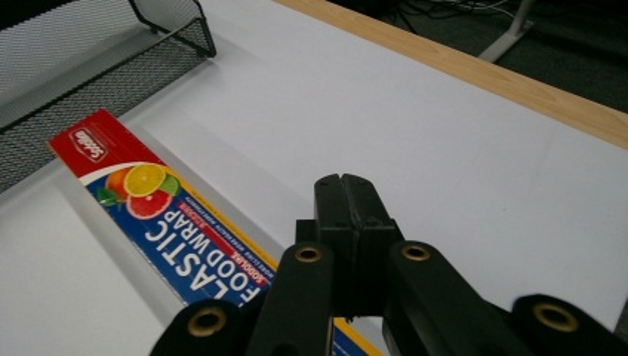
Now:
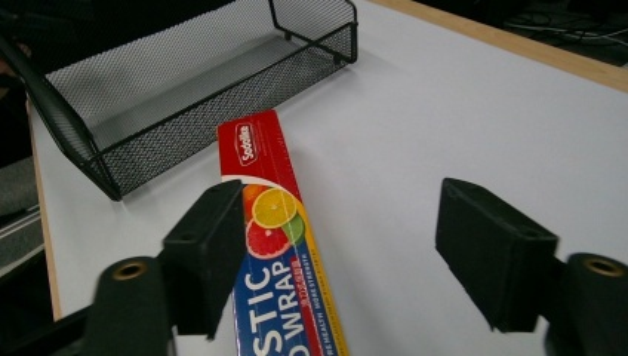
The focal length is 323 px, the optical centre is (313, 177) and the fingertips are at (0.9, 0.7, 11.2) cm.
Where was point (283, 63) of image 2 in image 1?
[138, 59]
